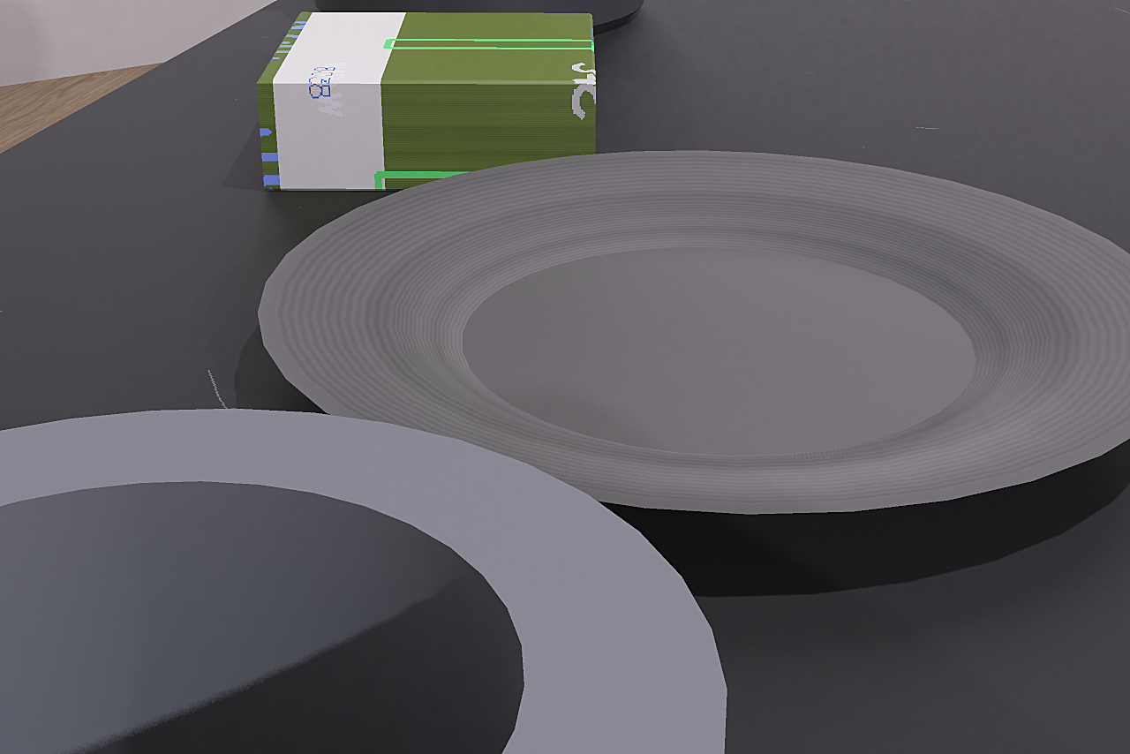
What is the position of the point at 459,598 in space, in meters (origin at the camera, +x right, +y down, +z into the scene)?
(-0.011, 0.023, 0.180)

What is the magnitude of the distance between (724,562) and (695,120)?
0.793 feet

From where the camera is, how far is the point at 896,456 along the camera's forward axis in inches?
10.92

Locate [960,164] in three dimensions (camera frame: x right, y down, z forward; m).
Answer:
(0.105, -0.056, 0.451)

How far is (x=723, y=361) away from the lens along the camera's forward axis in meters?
0.33

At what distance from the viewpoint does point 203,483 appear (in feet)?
0.63

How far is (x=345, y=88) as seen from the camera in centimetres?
41.8

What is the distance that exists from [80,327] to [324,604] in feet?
0.57

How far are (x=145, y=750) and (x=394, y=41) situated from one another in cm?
28.1

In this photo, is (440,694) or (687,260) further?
(687,260)

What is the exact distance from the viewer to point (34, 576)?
192 mm

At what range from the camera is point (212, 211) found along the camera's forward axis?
1.363 ft

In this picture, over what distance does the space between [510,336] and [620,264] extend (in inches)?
1.79

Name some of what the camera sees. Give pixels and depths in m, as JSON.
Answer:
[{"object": "plate", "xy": [719, 328], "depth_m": 0.341}]

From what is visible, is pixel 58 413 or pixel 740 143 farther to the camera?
pixel 740 143

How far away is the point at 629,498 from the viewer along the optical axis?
25.7cm

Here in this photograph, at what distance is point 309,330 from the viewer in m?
0.32

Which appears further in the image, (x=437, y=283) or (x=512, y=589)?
(x=437, y=283)
